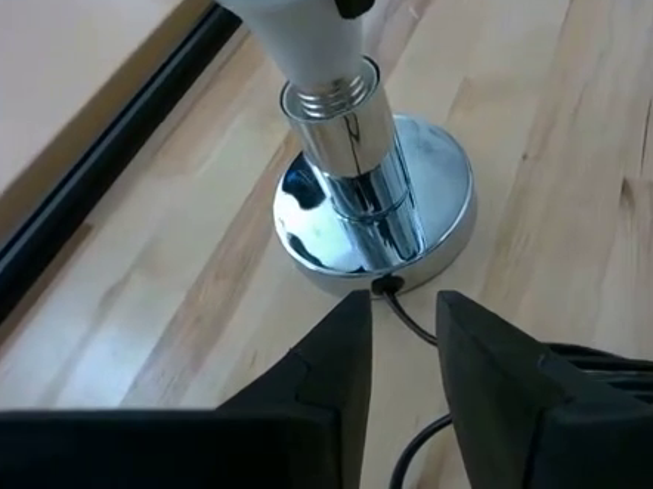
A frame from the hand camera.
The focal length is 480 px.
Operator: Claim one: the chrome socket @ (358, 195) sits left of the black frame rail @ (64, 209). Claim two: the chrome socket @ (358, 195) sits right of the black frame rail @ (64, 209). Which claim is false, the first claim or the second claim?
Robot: the first claim
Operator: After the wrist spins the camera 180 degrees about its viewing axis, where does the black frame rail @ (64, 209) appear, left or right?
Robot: right
